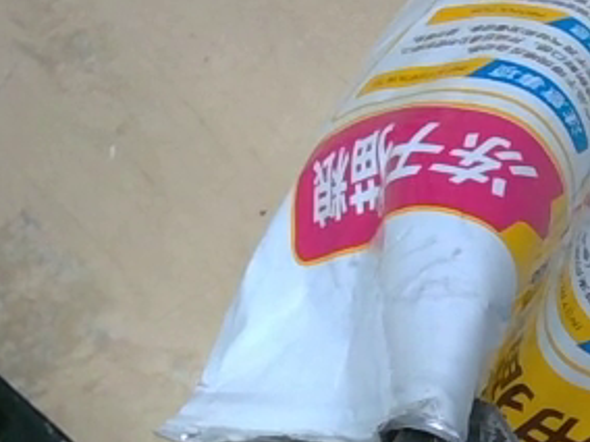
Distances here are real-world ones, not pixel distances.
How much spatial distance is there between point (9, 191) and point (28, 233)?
0.03 m

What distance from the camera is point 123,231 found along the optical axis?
52.8cm

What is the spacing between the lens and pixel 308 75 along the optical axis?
496 millimetres

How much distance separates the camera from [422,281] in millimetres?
145

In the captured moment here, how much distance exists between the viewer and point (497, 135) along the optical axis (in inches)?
6.52

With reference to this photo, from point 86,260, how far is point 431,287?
1.363ft

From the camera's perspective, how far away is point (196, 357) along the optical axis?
1.624 ft

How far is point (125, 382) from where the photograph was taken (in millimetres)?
511

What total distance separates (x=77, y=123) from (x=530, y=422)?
0.43 meters

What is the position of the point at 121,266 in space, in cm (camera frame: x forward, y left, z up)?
(52.5, 9.3, -2.6)

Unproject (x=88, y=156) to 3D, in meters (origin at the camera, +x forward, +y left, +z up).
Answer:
(0.547, 0.113, 0.035)

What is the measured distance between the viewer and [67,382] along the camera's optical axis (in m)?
0.53

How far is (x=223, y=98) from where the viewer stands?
1.694ft

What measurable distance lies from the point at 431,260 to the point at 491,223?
0.01 meters

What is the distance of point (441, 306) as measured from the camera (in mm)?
139

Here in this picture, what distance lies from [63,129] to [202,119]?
0.09 metres

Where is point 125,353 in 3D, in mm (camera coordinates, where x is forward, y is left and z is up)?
(514, 90, -74)
